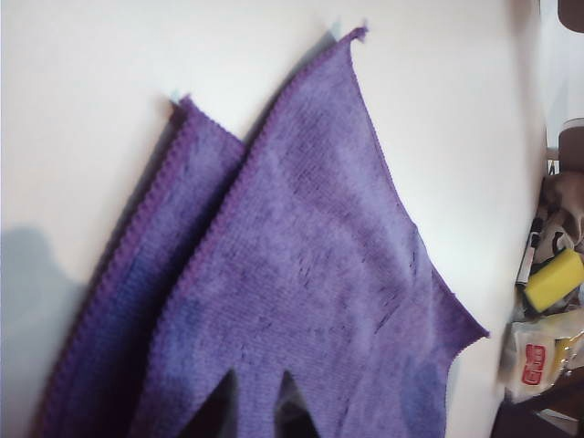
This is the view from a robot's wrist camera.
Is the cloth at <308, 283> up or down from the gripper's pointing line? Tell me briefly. Move the gripper down.
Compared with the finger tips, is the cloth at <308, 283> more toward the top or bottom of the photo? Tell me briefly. The cloth at <308, 283> is nearer the top of the photo than the finger tips.
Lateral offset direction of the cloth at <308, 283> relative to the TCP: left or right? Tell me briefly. Hmm, right.
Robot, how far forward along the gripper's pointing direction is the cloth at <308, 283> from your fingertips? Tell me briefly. Around 7.1 centimeters to go.
